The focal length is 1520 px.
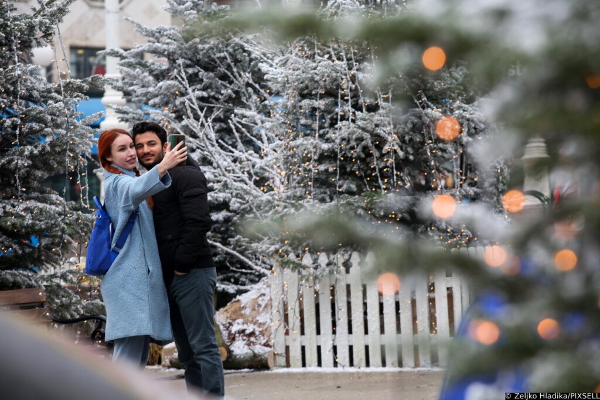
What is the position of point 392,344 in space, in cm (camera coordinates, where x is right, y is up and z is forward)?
(14, -22, 234)

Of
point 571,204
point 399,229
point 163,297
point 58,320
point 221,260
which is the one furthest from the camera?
point 221,260

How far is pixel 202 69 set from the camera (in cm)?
2200

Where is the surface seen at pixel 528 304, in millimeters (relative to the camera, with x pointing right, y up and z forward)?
(339, -155, 2244)

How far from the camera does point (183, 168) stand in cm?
941

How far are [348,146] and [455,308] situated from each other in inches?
82.3

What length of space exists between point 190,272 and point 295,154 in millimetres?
7527

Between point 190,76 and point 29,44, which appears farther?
point 190,76

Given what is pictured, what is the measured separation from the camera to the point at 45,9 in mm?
14031

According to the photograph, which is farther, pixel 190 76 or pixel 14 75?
pixel 190 76

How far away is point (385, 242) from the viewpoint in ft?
8.50

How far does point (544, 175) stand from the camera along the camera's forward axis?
7.47 ft

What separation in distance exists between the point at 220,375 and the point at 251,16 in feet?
22.7

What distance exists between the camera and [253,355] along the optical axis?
1518cm

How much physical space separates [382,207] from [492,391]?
551 mm

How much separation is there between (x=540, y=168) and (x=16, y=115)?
12.0m

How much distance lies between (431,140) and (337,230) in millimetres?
13294

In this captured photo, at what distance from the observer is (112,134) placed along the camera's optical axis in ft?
29.3

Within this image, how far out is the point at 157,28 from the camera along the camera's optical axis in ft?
71.4

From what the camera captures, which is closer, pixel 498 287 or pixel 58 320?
pixel 498 287

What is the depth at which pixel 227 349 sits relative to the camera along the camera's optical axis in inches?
597

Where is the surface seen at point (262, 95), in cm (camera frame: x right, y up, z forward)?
(-54, 153, 2209)

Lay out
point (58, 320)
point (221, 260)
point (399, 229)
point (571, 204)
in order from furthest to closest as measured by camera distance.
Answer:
point (221, 260), point (58, 320), point (399, 229), point (571, 204)
